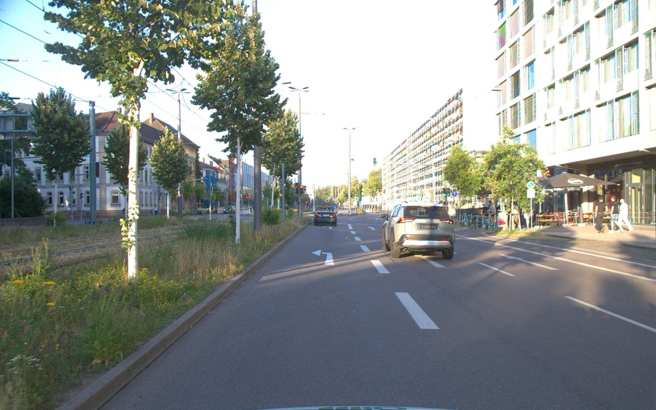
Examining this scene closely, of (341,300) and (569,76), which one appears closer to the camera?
(341,300)

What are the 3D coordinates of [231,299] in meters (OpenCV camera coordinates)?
(-1.64, 1.51, 8.91)

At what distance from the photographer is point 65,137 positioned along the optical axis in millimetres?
28138

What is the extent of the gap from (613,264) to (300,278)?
975 centimetres

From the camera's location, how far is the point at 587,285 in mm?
11281

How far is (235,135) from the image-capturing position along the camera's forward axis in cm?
1916

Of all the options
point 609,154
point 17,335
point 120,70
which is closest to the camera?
point 17,335

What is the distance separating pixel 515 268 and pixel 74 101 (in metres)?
24.3

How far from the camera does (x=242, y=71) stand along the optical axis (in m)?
17.6

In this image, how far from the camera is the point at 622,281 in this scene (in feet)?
39.9

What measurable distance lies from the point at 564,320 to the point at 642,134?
89.6ft

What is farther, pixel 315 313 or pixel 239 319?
pixel 315 313

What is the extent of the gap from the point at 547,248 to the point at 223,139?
1294cm

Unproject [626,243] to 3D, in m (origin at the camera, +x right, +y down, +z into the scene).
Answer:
(11.77, 1.61, 22.18)

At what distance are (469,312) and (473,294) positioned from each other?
1.95 meters

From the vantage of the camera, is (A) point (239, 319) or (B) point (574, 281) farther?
(B) point (574, 281)

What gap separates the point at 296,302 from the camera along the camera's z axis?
28.9 ft

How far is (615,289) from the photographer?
1094cm

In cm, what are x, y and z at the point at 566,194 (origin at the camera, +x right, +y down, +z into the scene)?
(1920, -56, 4536)

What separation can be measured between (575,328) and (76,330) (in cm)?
603

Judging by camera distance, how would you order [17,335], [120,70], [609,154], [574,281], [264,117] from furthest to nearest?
1. [609,154]
2. [264,117]
3. [574,281]
4. [120,70]
5. [17,335]

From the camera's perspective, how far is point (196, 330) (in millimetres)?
6638

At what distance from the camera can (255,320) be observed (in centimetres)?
735
